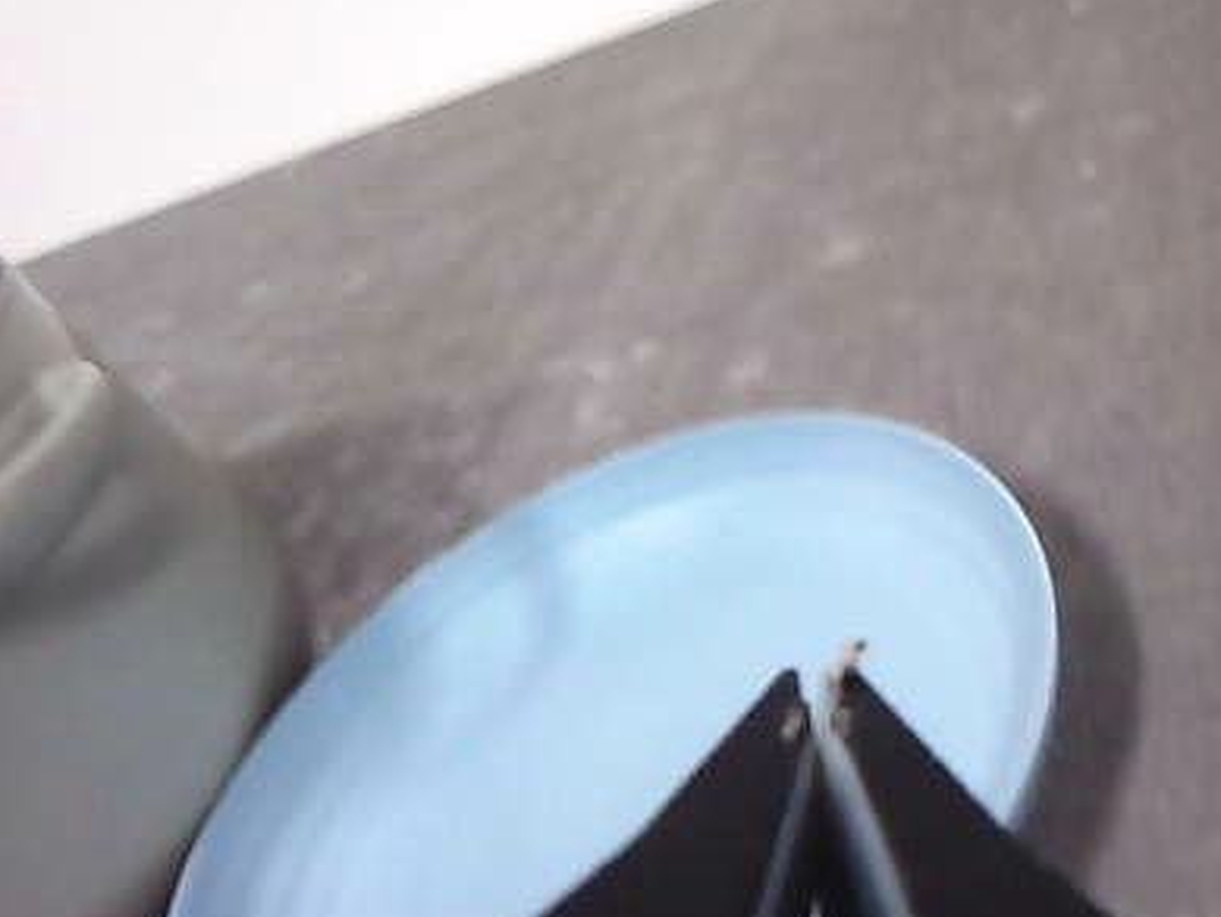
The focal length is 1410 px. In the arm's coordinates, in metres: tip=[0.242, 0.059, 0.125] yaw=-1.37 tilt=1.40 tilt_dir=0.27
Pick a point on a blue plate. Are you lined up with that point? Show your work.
Blue plate: pixel (575, 689)
Where the gripper would land if it went straight down: below the image
Error right in the image ~ -0.106 m
Error up in the image ~ 0.160 m
Image right, in the arm's axes = (cos(yaw), sin(yaw)) = (cos(-1.37), sin(-1.37)) = (0.199, -0.980)
Image up, in the arm's axes = (-sin(yaw), cos(yaw)) = (0.980, 0.199)
Move = error right * image right + error up * image up = -0.106 * (0.199, -0.980) + 0.160 * (0.980, 0.199) = (0.136, 0.136) m
New position = tip + move = (0.242, 0.059) + (0.136, 0.136) = (0.378, 0.195) m
Length of the move = sqrt(0.136**2 + 0.136**2) = 0.192 m
Lined up (within 0.02 m)? 0.192 >= 0.02, so no
